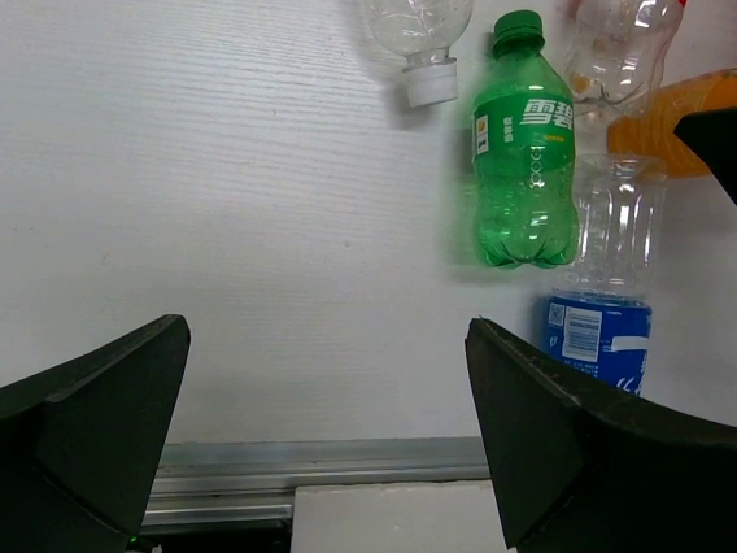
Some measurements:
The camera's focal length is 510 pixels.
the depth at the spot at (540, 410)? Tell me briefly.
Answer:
Around 3.8 inches.
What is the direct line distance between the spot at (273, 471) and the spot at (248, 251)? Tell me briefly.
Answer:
About 5.8 inches apart.
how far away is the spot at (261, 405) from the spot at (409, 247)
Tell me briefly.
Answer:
Estimated: 5.6 inches.
